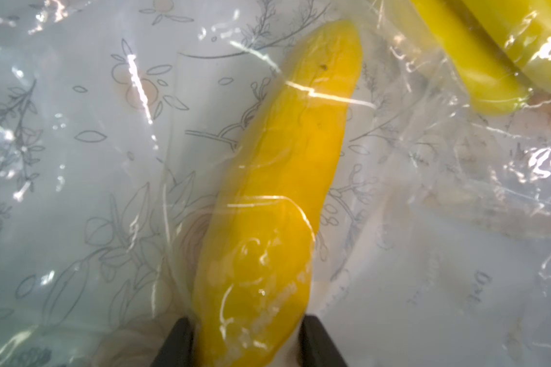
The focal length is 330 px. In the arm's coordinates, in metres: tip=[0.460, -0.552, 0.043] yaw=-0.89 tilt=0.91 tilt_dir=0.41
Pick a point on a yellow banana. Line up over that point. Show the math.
Yellow banana: pixel (255, 259)
Spot straight below the gripper: (242, 331)
Error right in the picture ≈ -0.003 m
Error up in the picture ≈ 0.018 m
Picture right, in the arm's axes = (cos(yaw), sin(yaw)) = (cos(-0.89), sin(-0.89)) = (0.629, -0.777)
Picture up, in the arm's axes = (-sin(yaw), cos(yaw)) = (0.777, 0.629)
Move = error right × picture right + error up × picture up = -0.003 × (0.629, -0.777) + 0.018 × (0.777, 0.629) = (0.012, 0.014) m
Target = tip + move = (0.460, -0.552) + (0.012, 0.014) = (0.472, -0.538) m
Length of the move = √(0.012² + 0.014²) = 0.018 m
Lined up before moving (within 0.02 m)? 0.018 < 0.02, so yes
